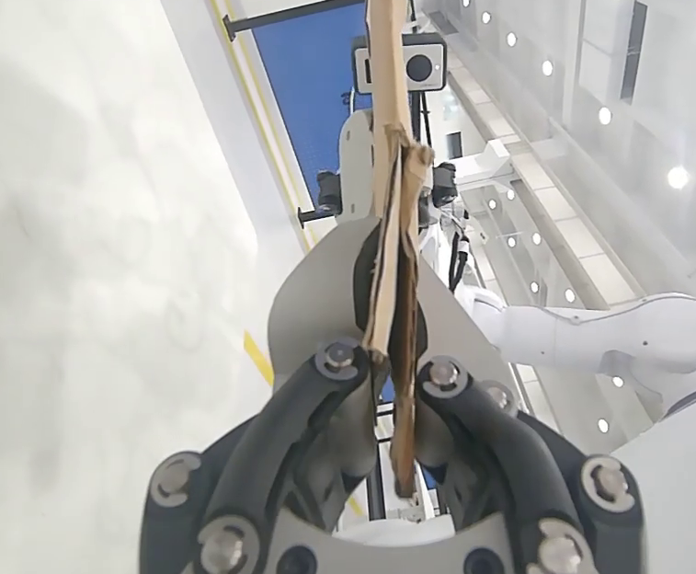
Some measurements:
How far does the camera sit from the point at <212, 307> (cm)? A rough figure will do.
49
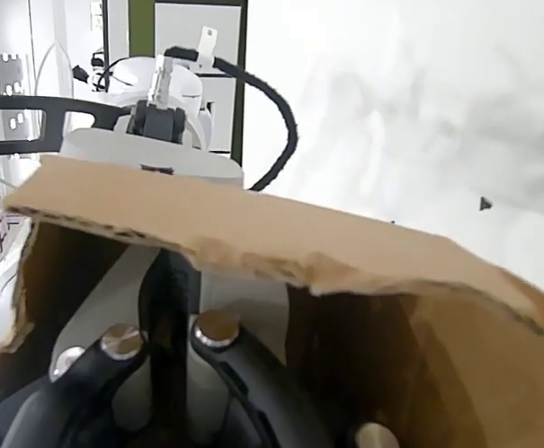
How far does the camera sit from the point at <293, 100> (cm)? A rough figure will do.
47
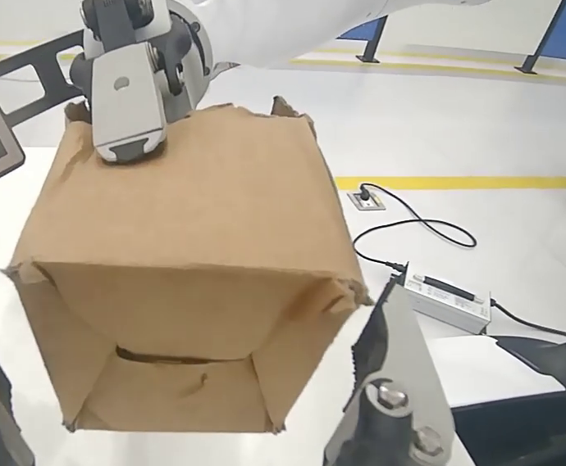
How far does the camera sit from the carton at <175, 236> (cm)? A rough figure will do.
9
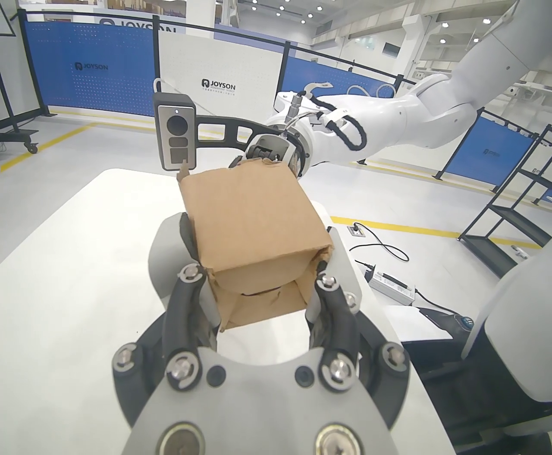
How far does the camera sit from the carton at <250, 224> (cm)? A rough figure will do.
10
